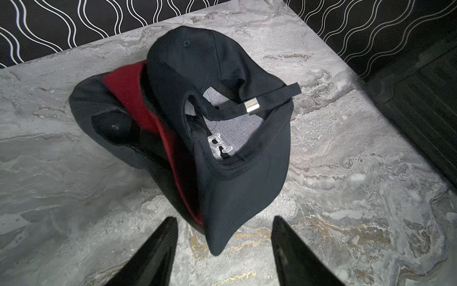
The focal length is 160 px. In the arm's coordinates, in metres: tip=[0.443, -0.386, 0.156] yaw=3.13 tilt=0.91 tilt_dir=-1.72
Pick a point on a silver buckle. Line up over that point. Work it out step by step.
Silver buckle: at (252, 107)
Where the gripper would land: (207, 219)
Error right in the picture: about 0.052 m
Error up in the picture: about 0.133 m
Picture right, in the arm's axes = (cos(yaw), sin(yaw)) = (cos(3.13), sin(3.13)) = (-1.000, 0.012)
Picture up, in the arm's axes = (-sin(yaw), cos(yaw)) = (-0.012, -1.000)
Move = error right * picture right + error up * picture up = 0.052 * (-1.000, 0.012) + 0.133 * (-0.012, -1.000) = (-0.054, -0.132) m
Target = tip + move = (0.443, -0.386) + (-0.054, -0.132) = (0.389, -0.518) m
Length of the move = sqrt((-0.054)^2 + (-0.132)^2) = 0.143 m
Already lined up (within 0.02 m)? 0.143 >= 0.02, so no
